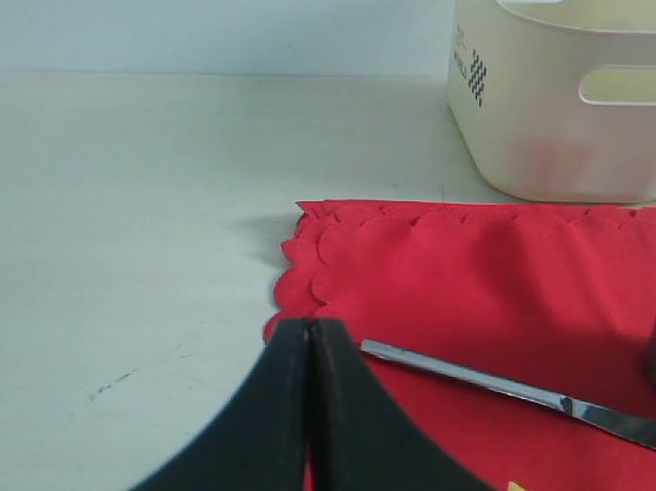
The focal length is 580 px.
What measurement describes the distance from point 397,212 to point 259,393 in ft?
1.208

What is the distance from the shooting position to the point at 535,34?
15.15 inches

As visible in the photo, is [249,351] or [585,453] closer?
[585,453]

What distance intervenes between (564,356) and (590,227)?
0.449 feet

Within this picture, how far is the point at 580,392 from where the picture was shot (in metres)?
0.322

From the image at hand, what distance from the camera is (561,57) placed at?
1.253ft

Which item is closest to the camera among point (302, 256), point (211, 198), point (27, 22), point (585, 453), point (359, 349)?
point (585, 453)

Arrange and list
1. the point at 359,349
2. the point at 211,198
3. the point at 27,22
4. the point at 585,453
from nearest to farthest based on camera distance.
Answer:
the point at 585,453 < the point at 359,349 < the point at 211,198 < the point at 27,22

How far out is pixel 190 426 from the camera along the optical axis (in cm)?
30.9

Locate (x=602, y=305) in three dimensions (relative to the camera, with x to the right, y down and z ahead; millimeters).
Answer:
(172, 37, 377)

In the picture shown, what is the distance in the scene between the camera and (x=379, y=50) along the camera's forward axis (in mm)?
650

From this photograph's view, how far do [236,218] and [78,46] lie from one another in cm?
36.1

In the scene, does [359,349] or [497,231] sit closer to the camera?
[359,349]

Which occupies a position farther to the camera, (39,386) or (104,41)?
(104,41)

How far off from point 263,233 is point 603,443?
252mm

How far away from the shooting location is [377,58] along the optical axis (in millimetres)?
656

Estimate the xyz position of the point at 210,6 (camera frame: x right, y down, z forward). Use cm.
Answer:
(-13.0, -26.4, 62.3)

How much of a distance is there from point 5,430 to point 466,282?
0.927 ft

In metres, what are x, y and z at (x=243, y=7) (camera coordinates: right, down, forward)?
(-0.093, -0.262, 0.623)

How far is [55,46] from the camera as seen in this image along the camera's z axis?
2.135 ft

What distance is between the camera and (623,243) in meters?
0.427

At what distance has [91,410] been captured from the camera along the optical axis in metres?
0.316

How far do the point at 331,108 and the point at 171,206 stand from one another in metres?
0.224
